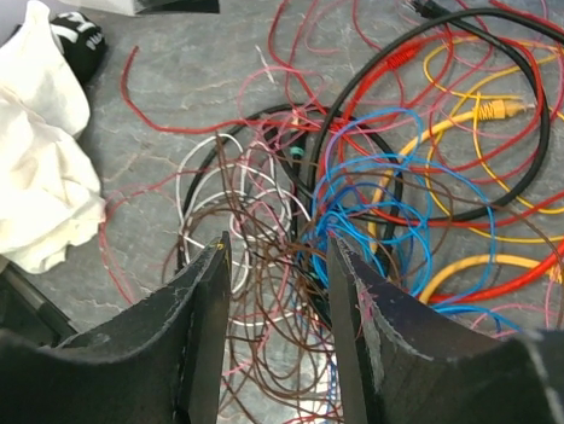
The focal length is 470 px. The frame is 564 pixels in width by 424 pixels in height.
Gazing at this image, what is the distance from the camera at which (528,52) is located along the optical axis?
356mm

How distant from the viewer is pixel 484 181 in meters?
0.339

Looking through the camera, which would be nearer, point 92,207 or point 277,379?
point 277,379

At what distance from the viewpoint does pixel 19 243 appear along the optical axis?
0.469 meters

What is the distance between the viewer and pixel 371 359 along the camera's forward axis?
0.079m

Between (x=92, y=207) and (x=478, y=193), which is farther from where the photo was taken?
(x=92, y=207)

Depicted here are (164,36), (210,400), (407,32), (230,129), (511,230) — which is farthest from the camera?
(164,36)

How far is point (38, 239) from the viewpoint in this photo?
469mm

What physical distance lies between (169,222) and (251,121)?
125mm

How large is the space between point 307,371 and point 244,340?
0.182 feet

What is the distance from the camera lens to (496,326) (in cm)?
28.4

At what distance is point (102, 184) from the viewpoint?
513mm

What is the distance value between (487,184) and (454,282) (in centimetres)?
7.6

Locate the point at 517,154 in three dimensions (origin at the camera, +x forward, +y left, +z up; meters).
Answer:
(0.337, -0.171, 0.042)

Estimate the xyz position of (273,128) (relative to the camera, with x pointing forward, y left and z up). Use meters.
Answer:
(0.431, 0.008, 0.077)

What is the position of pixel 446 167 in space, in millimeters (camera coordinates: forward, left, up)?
(355, -125, 34)

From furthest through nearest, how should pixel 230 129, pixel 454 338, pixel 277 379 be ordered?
pixel 230 129 → pixel 277 379 → pixel 454 338

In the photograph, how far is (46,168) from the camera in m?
0.487

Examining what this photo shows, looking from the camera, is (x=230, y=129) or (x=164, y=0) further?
(x=230, y=129)

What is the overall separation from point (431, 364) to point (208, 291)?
0.065 meters

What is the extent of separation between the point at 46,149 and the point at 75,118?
76 millimetres

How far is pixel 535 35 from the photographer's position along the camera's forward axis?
36.2 cm

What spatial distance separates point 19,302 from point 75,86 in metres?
0.254
